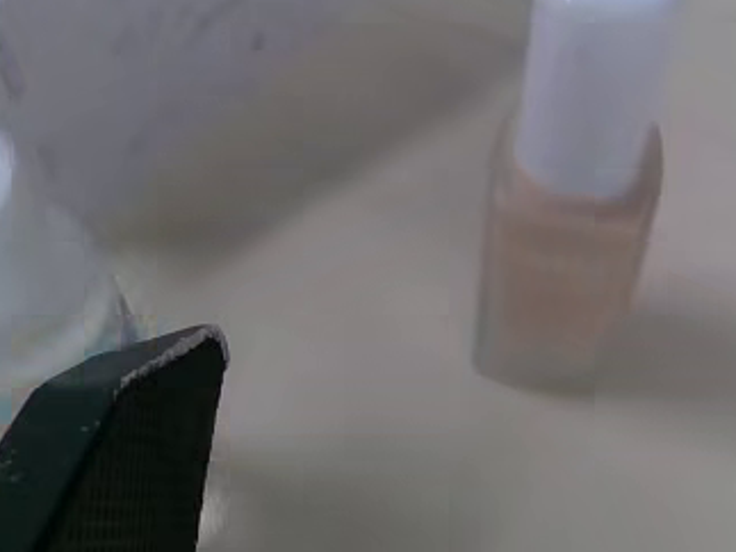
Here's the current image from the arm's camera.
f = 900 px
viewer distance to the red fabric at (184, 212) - red fabric not found
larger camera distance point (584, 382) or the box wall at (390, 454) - not in view
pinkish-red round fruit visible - NO
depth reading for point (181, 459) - 87 mm
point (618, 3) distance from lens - 141 mm
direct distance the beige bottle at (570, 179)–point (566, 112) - 15 mm
